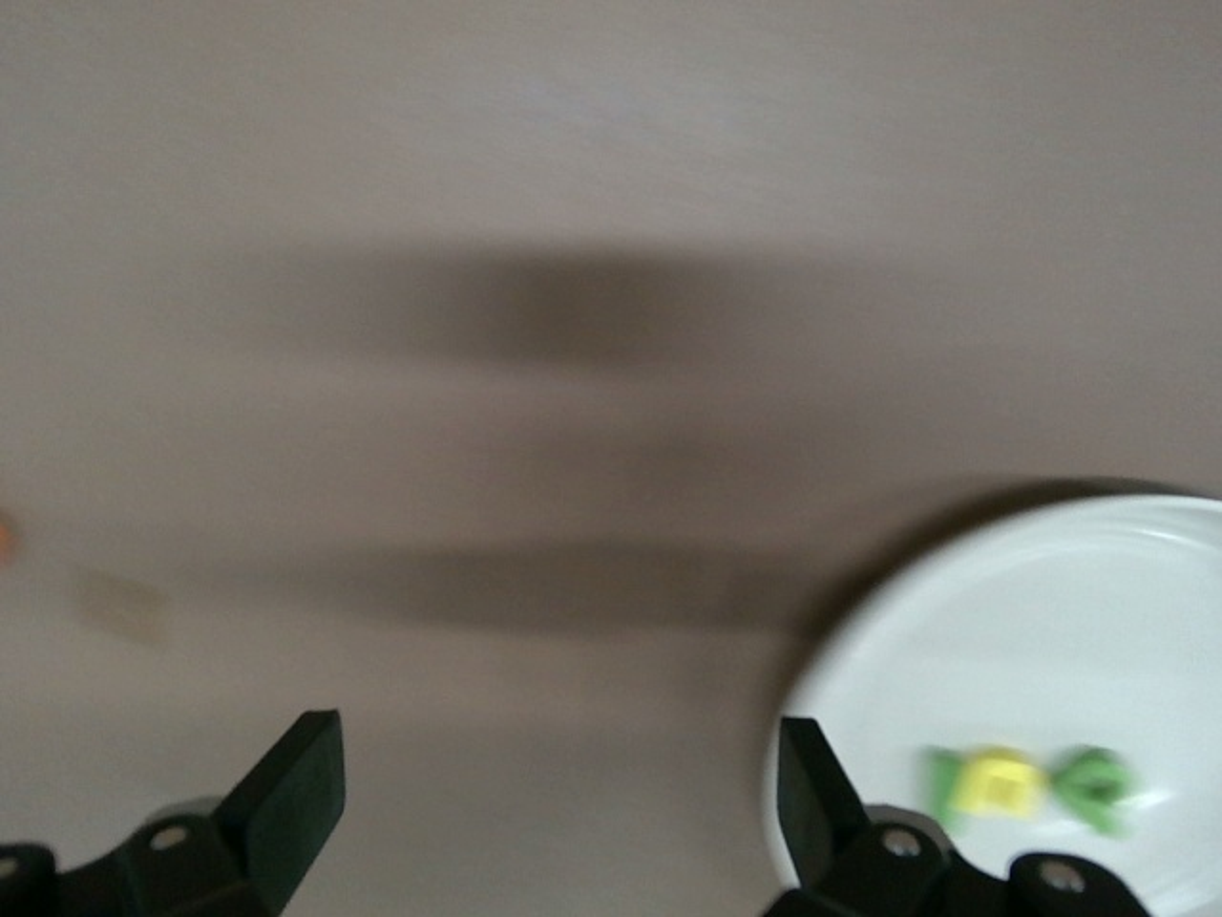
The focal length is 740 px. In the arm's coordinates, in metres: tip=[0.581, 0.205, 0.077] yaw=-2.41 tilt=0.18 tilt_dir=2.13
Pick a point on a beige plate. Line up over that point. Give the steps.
Beige plate: pixel (953, 631)
Going straight down, the gripper lands at: (587, 572)
Error right in the image: about 0.120 m
Error up in the image: about -0.019 m
Image right, in the arm's axes = (cos(yaw), sin(yaw)) = (cos(-2.41), sin(-2.41)) = (-0.744, -0.668)
Image up, in the arm's axes = (-sin(yaw), cos(yaw)) = (0.668, -0.744)
Move = error right * image right + error up * image up = 0.120 * (-0.744, -0.668) + (-0.019) * (0.668, -0.744) = (-0.102, -0.066) m
New position = tip + move = (0.581, 0.205) + (-0.102, -0.066) = (0.479, 0.139) m
Distance to move = sqrt((-0.102)^2 + (-0.066)^2) = 0.121 m
Lined up already (within 0.02 m)? 0.121 >= 0.02, so no
